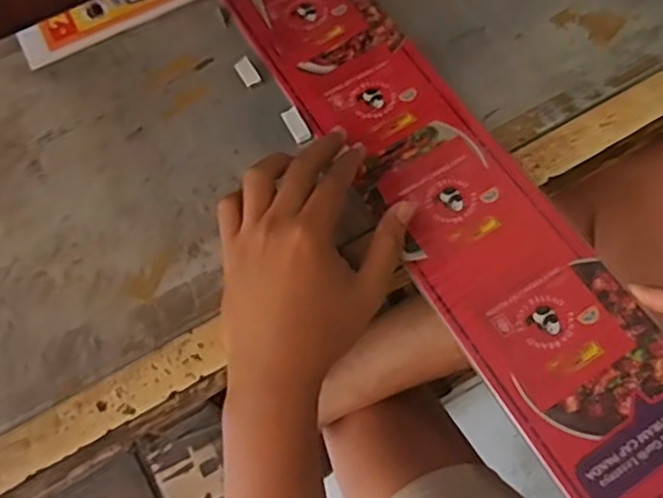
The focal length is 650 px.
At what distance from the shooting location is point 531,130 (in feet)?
1.498

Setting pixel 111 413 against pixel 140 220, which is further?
pixel 140 220

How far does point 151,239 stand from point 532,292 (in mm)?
266

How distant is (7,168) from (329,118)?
9.56 inches

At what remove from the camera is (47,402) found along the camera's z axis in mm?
450

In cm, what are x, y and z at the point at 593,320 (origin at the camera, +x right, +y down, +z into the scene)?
(16.3, 4.4, 38.1)

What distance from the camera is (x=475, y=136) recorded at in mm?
460

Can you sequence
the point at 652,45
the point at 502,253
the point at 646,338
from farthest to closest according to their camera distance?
the point at 652,45
the point at 502,253
the point at 646,338

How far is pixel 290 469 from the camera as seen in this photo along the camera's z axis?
38.8cm

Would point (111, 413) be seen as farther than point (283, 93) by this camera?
No

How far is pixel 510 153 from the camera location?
457mm

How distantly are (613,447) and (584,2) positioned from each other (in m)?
0.350

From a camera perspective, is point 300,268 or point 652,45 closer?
point 300,268

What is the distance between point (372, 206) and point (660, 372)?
8.48 inches

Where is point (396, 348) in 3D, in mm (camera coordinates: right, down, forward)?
(71, 100, 658)

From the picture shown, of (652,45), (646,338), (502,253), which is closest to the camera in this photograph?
(646,338)

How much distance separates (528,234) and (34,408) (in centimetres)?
33.2

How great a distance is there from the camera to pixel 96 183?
1.697ft

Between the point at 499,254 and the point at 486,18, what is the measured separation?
8.07 inches

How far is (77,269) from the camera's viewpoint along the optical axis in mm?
487

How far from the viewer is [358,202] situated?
45.5 cm

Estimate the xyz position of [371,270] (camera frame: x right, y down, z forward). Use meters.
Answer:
(0.029, 0.013, 0.409)

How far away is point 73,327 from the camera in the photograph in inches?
18.40
